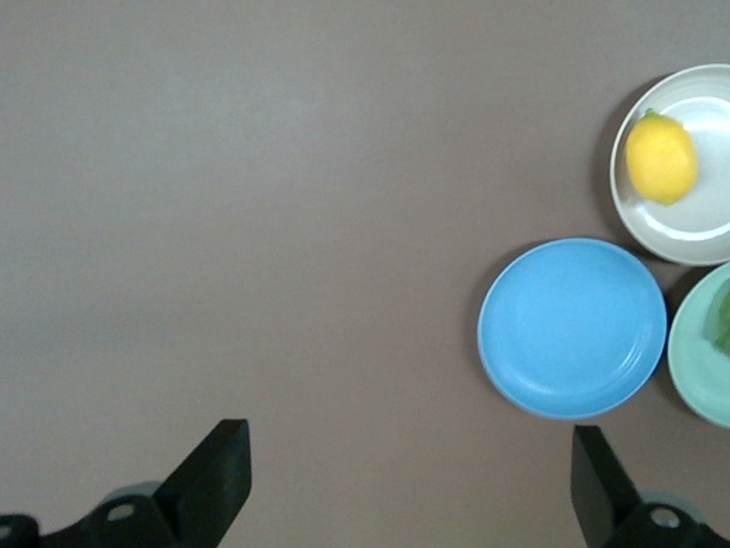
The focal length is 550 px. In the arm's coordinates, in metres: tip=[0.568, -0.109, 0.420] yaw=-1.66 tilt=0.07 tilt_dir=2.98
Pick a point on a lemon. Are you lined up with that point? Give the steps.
Lemon: pixel (660, 150)
Where the gripper would land: (438, 242)
Error right in the picture ≈ 0.208 m
Error up in the picture ≈ 0.093 m
Picture right, in the arm's axes = (cos(yaw), sin(yaw)) = (cos(-1.66), sin(-1.66)) = (-0.089, -0.996)
Picture up, in the arm's axes = (-sin(yaw), cos(yaw)) = (0.996, -0.089)
Move = error right × picture right + error up × picture up = 0.208 × (-0.089, -0.996) + 0.093 × (0.996, -0.089) = (0.074, -0.215) m
Target = tip + move = (0.568, -0.109) + (0.074, -0.215) = (0.642, -0.324) m
Distance to move = √(0.074² + (-0.215)²) = 0.227 m
Lined up (within 0.02 m)? 0.227 ≥ 0.02, so no
